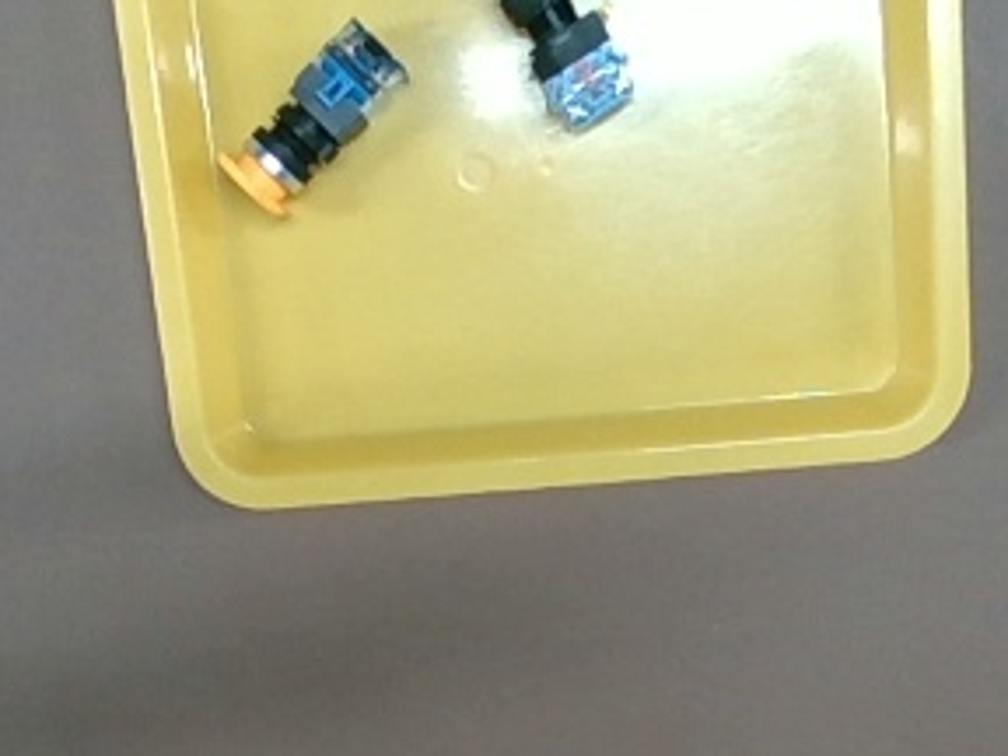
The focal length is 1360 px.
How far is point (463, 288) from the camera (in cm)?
58.2
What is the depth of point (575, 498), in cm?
59.5
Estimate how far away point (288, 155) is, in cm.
54.7
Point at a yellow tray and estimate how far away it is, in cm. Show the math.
Position in the image: (712, 285)
Endpoints: (142, 180), (962, 113)
Size in the image = √((962 - 142)² + (180 - 113)²) = 823 px
Actual size ≈ 33.2 cm
Distance = focal length × actual size / size in the image = 1360 × 33.2 / 823 = 54.9 cm
